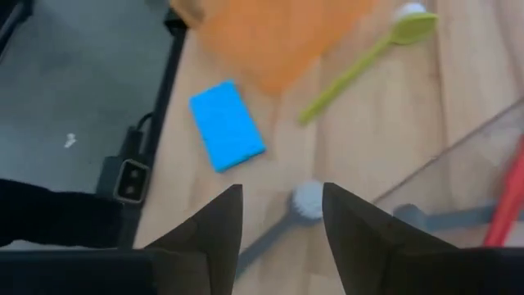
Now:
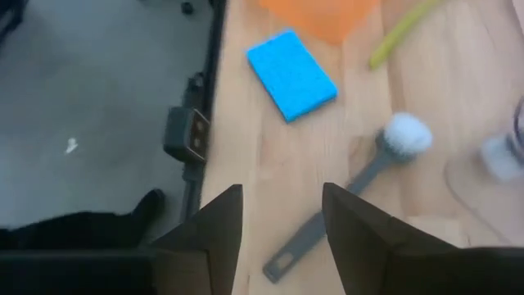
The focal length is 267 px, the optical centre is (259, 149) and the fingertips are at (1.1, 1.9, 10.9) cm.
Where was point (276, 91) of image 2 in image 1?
[210, 143]
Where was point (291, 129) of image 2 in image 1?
[224, 177]
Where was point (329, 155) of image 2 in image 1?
[250, 207]
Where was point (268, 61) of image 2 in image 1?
[207, 111]
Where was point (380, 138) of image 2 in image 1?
[289, 201]
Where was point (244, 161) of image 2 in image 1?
[177, 205]
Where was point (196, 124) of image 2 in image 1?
[129, 173]
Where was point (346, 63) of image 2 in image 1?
[281, 116]
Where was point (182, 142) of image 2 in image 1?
[112, 191]
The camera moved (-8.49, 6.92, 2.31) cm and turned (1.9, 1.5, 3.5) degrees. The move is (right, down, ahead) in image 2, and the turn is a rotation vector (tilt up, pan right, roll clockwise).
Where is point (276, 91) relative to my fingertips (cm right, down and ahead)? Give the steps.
In image 1: (210, 143)
Lens distortion: small
Corrected for the turn = (210, 143) rotated by (-1.9, -1.5, -3.5) degrees = (203, 155)
Disparity in x = 203 − 276 = -73 px
Pixels from centre = 203 − 259 = -56 px
Depth = (focal length × move right − pixels from centre × move ahead) ÷ disparity = (267 × (-8.49) − (-56) × 2.31) ÷ (-73) = (-2266.83 − (-129.36)) ÷ (-73) = -2137.47 ÷ (-73) = 29.3 cm
Right of the camera = (x − centre x) × depth ÷ focal length = (276 − 259) × 29.3 ÷ 267 = 1.9 cm
Down from the camera = (y − centre y) × depth ÷ focal length = (91 − 149) × 29.3 ÷ 267 = -6.4 cm
Offset = (right, down, depth) − fingertips = (1.9, -6.4, 29.3) − (1.1, 1.9, 10.9) = (0.8, -8.3, 18.4) cm
Between the fingers? no
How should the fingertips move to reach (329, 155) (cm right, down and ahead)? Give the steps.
In image 1: (250, 207)
Lens distortion: small
Corrected for the turn = (250, 207) rotated by (-1.9, -1.5, -3.5) degrees = (247, 217)
Disparity in x = 247 − 329 = -82 px
Pixels from centre = 247 − 259 = -12 px
Depth = (focal length × move right − pixels from centre × move ahead) ÷ disparity = (267 × (-8.49) − (-12) × 2.31) ÷ (-82) = (-2266.83 − (-27.72)) ÷ (-82) = -2239.11 ÷ (-82) = 27.3 cm
Right of the camera = (x − centre x) × depth ÷ focal length = (329 − 259) × 27.3 ÷ 267 = 7.2 cm
Down from the camera = (y − centre y) × depth ÷ focal length = (155 − 149) × 27.3 ÷ 267 = 0.6 cm
Offset = (right, down, depth) − fingertips = (7.2, 0.6, 27.3) − (1.1, 1.9, 10.9) = (6.1, -1.3, 16.4) cm
Between the fingers? no
